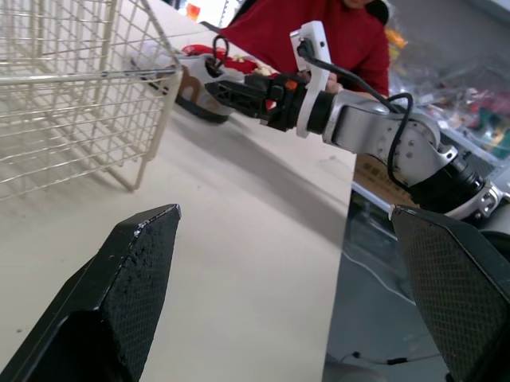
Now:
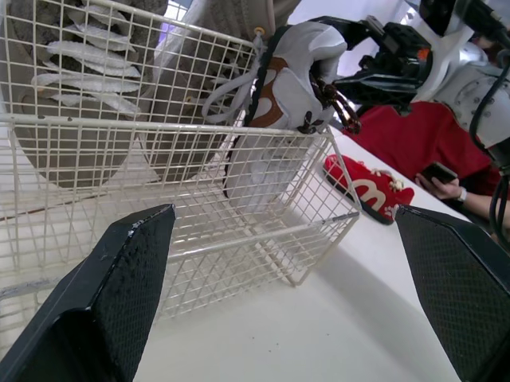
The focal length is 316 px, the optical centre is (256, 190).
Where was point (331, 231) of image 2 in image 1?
[140, 101]
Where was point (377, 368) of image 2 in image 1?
[232, 261]
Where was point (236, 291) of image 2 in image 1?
[18, 207]
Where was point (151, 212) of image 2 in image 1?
on the gripper
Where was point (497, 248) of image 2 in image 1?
on the gripper
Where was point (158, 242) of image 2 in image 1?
on the gripper
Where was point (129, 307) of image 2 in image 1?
on the gripper
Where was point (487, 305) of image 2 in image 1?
on the gripper
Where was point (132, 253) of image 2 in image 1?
on the gripper
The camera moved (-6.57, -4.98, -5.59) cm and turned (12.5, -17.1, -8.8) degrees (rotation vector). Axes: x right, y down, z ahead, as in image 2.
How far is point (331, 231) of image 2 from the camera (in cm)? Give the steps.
In image 1: (140, 101)
Lens distortion: small
With the camera's turn undone = (140, 101) rotated by (-12.5, 17.1, 8.8) degrees = (250, 167)
Shift in x = 250 - 331 = -81 px
Pixels from centre = 250 - 256 = -6 px
Depth = (focal length * move right - pixels from centre * move ahead) / shift = (316 * (-6.57) - (-6) * (-5.59)) / (-81) = (-2076.12 - 33.54) / (-81) = -2109.66 / (-81) = 26.0 cm
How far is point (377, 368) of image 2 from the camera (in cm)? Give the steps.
In image 1: (232, 261)
Lens distortion: small
With the camera's turn undone = (232, 261) rotated by (-12.5, 17.1, 8.8) degrees = (312, 343)
Shift in x = 312 - 377 = -65 px
Pixels from centre = 312 - 256 = 56 px
Depth = (focal length * move right - pixels from centre * move ahead) / shift = (316 * (-6.57) - 56 * (-5.59)) / (-65) = (-2076.12 - (-313.04)) / (-65) = -1763.08 / (-65) = 27.1 cm
